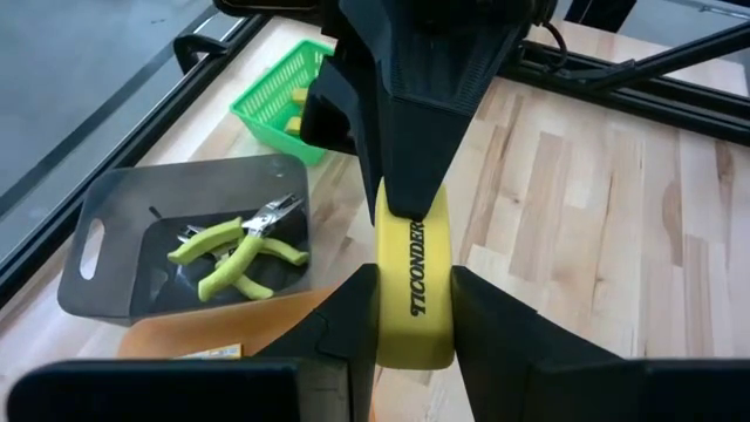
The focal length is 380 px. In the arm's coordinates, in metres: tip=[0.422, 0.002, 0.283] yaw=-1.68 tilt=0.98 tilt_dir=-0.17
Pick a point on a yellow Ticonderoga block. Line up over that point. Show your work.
Yellow Ticonderoga block: at (413, 276)
Spot straight below the gripper: (413, 282)
Offset right in the picture ≈ -0.003 m
Offset up in the picture ≈ -0.004 m
Picture right, in the arm's axes = (cos(yaw), sin(yaw)) = (cos(-1.68), sin(-1.68)) = (-0.109, -0.994)
Picture up, in the arm's axes = (-sin(yaw), cos(yaw)) = (0.994, -0.109)
Move = offset right × picture right + offset up × picture up = -0.003 × (-0.109, -0.994) + (-0.004) × (0.994, -0.109) = (-0.004, 0.003) m
Target = tip + move = (0.422, 0.002) + (-0.004, 0.003) = (0.418, 0.005) m
Distance to move = √((-0.004)² + 0.003²) = 0.005 m
Lined up already (within 0.02 m)? 0.005 < 0.02, so yes
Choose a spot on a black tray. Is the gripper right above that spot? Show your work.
Black tray: at (117, 264)
Spot straight below the gripper: (413, 282)
Offset right in the picture ≈ -0.238 m
Offset up in the picture ≈ 0.124 m
Picture right, in the arm's axes = (cos(yaw), sin(yaw)) = (cos(-1.68), sin(-1.68)) = (-0.109, -0.994)
Picture up, in the arm's axes = (-sin(yaw), cos(yaw)) = (0.994, -0.109)
Move = offset right × picture right + offset up × picture up = -0.238 × (-0.109, -0.994) + 0.124 × (0.994, -0.109) = (0.149, 0.223) m
Target = tip + move = (0.422, 0.002) + (0.149, 0.223) = (0.571, 0.225) m
Distance to move = √(0.149² + 0.223²) = 0.268 m
Lined up (within 0.02 m)? 0.268 ≥ 0.02, so no
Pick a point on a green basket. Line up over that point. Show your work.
Green basket: at (275, 95)
Spot straight below the gripper: (413, 282)
Offset right in the picture ≈ -0.121 m
Offset up in the picture ≈ 0.350 m
Picture right, in the arm's axes = (cos(yaw), sin(yaw)) = (cos(-1.68), sin(-1.68)) = (-0.109, -0.994)
Picture up, in the arm's axes = (-sin(yaw), cos(yaw)) = (0.994, -0.109)
Move = offset right × picture right + offset up × picture up = -0.121 × (-0.109, -0.994) + 0.350 × (0.994, -0.109) = (0.361, 0.082) m
Target = tip + move = (0.422, 0.002) + (0.361, 0.082) = (0.783, 0.084) m
Distance to move = √(0.361² + 0.082²) = 0.370 m
Lined up already (within 0.02 m)? 0.370 ≥ 0.02, so no
